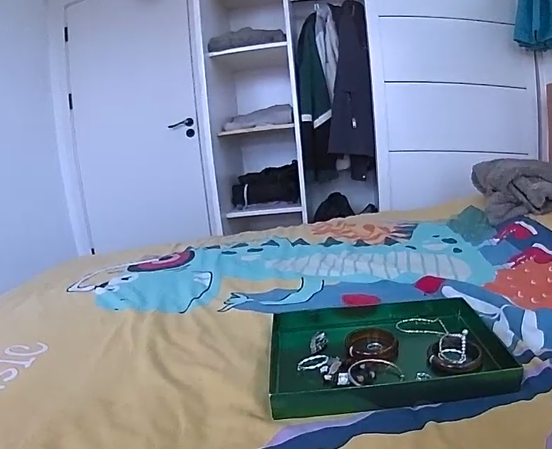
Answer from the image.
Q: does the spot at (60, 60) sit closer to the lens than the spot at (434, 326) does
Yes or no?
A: no
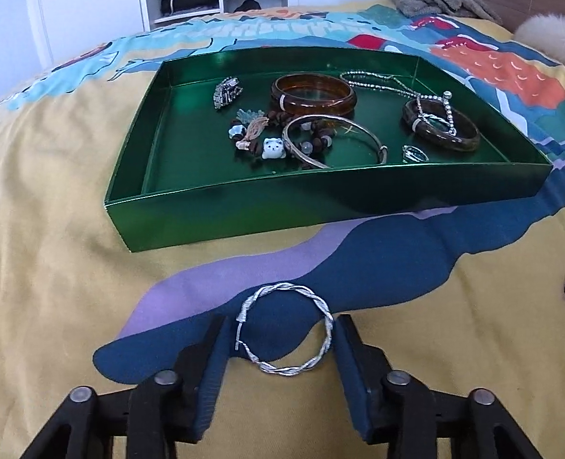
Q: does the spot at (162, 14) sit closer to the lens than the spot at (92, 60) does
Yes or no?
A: no
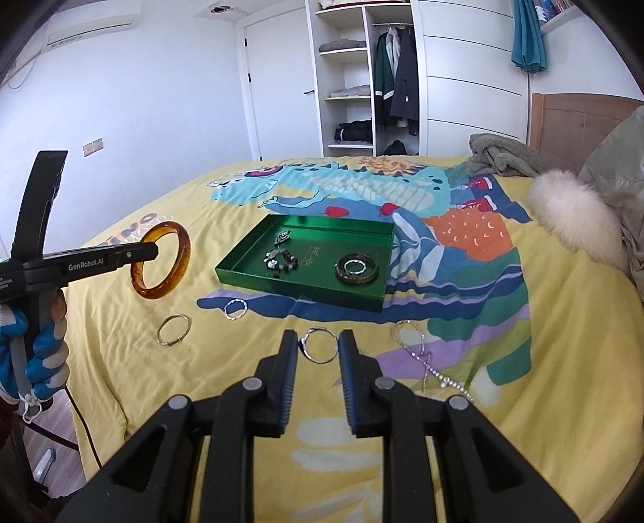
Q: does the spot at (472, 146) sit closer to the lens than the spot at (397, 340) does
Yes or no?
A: no
